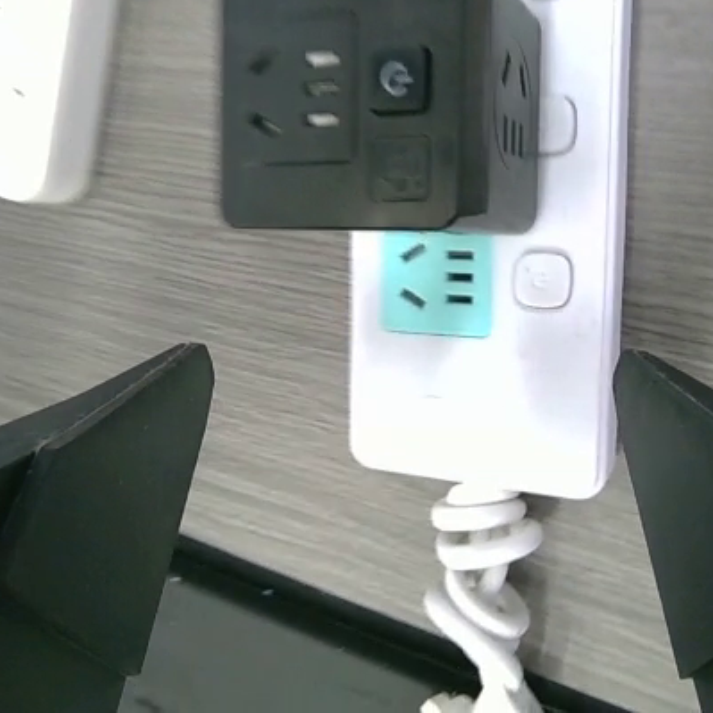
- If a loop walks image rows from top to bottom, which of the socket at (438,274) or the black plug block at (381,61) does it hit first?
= the black plug block
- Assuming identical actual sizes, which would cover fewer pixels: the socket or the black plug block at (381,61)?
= the socket
